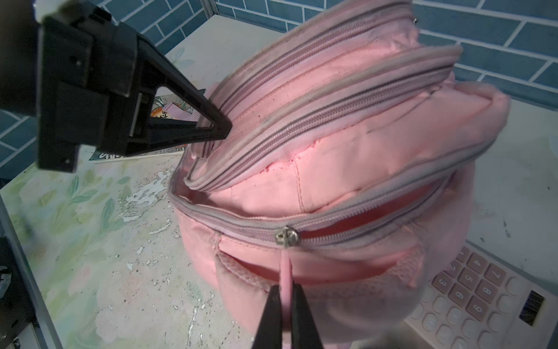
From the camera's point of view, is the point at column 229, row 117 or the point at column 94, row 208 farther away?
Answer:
point at column 94, row 208
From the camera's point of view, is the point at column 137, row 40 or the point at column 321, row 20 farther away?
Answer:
point at column 321, row 20
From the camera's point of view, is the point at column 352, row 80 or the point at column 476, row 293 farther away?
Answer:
point at column 476, row 293
